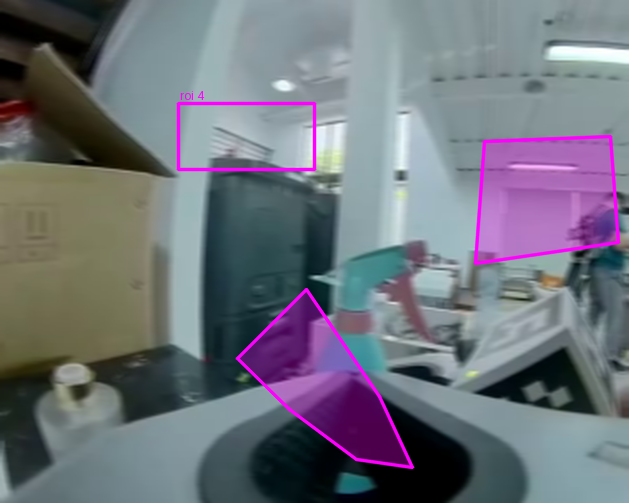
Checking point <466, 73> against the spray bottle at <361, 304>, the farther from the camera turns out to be point <466, 73>.
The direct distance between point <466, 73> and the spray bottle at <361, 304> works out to 317 cm.
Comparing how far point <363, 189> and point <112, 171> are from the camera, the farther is point <363, 189>.
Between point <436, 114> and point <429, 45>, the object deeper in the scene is point <436, 114>.
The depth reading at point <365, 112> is 128 cm.
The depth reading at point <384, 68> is 122 cm.
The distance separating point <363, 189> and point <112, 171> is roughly 113 cm.
